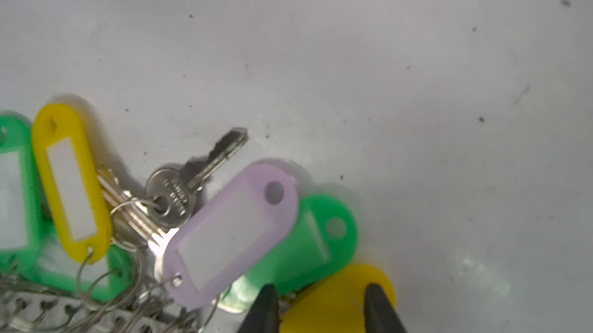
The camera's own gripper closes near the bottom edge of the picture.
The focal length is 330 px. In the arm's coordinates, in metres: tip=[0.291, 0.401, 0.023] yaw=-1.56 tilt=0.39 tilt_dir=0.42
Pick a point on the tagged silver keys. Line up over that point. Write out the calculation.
Tagged silver keys: pixel (175, 191)
Spot straight below the gripper: (317, 296)
Error right in the picture ≈ -0.046 m
Error up in the picture ≈ 0.027 m
Picture right, in the arm's axes = (cos(yaw), sin(yaw)) = (cos(-1.56), sin(-1.56)) = (0.011, -1.000)
Picture up, in the arm's axes = (-sin(yaw), cos(yaw)) = (1.000, 0.011)
Move = error right · picture right + error up · picture up = -0.046 · (0.011, -1.000) + 0.027 · (1.000, 0.011) = (0.026, 0.046) m
Goal = tip + move = (0.291, 0.401) + (0.026, 0.046) = (0.317, 0.447) m
Distance to move = √(0.026² + 0.046²) = 0.053 m
Lined up before the move (within 0.02 m)? 0.053 ≥ 0.02, so no
